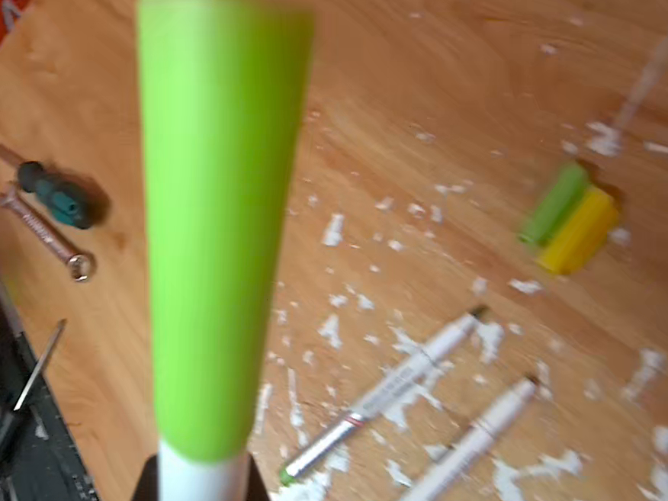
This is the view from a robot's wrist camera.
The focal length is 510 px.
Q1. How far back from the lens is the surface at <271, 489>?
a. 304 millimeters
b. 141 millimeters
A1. a. 304 millimeters

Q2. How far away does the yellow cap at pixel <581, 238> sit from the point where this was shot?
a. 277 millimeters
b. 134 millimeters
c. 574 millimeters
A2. a. 277 millimeters

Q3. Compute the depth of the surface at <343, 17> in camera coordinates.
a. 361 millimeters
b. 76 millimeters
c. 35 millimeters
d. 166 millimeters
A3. a. 361 millimeters

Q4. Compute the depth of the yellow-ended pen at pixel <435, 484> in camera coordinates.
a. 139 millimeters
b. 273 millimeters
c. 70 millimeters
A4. b. 273 millimeters

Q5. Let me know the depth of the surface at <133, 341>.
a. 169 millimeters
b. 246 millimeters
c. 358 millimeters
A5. c. 358 millimeters

